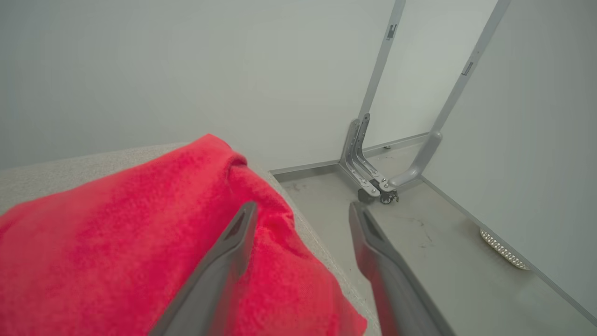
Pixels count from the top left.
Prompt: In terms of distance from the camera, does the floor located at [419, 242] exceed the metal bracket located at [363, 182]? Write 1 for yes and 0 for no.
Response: 0

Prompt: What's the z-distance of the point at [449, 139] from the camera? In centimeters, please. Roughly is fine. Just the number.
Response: 63

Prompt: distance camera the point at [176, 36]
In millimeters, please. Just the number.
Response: 446

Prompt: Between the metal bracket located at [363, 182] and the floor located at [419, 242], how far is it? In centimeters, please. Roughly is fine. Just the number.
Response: 25

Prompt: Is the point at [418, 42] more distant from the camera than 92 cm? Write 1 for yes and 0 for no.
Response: 0

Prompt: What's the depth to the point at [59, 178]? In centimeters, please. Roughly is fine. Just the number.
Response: 23

